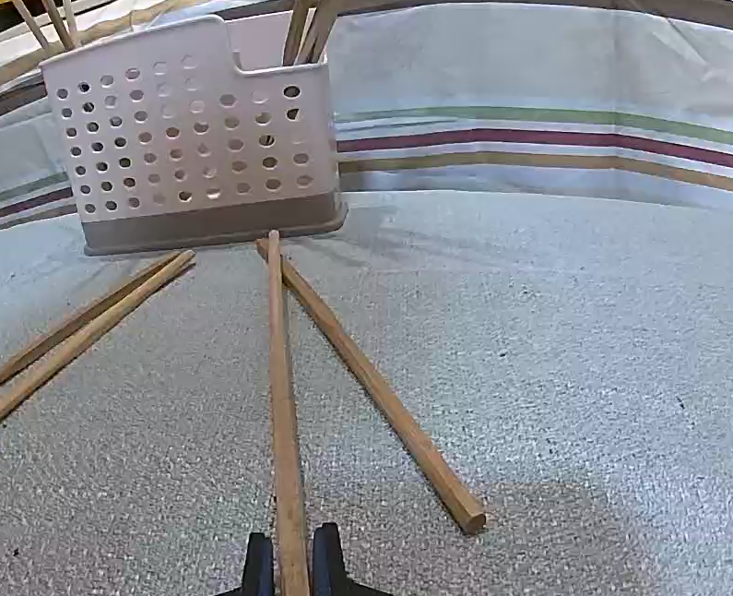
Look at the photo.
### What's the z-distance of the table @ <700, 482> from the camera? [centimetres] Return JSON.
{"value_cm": 14}

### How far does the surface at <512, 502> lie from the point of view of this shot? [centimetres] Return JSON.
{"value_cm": 14}

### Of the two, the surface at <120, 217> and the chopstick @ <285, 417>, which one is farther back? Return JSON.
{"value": "surface at <120, 217>"}

